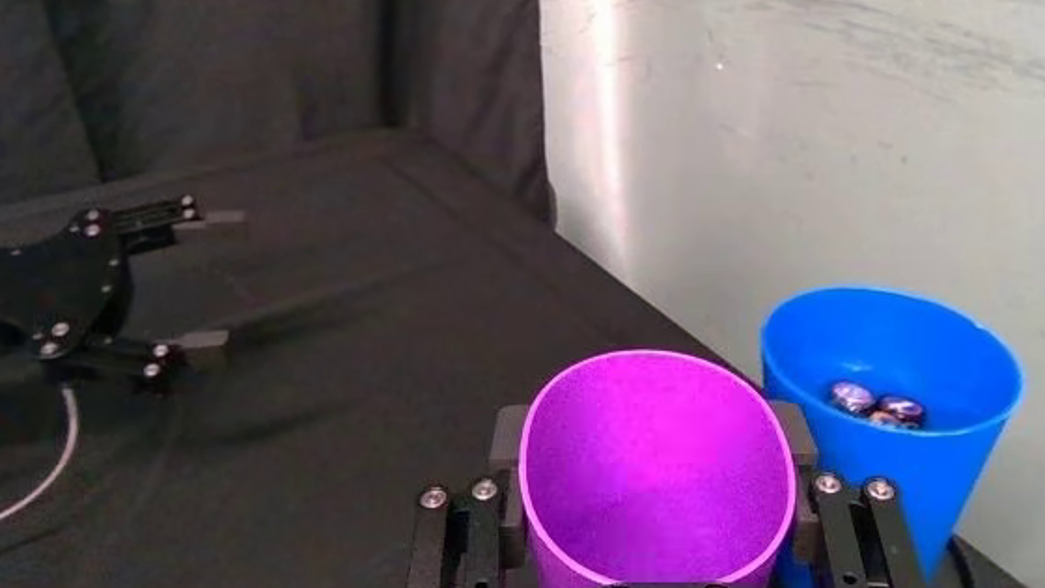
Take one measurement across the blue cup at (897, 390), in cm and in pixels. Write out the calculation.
Actual size ≈ 6.2 cm
Edge pixels: (805, 294), (978, 474)
Size in the image = √((978 − 805)² + (474 − 294)²) = 250 px
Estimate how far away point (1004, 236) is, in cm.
56.8
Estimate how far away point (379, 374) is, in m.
0.455
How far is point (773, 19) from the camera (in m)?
0.722
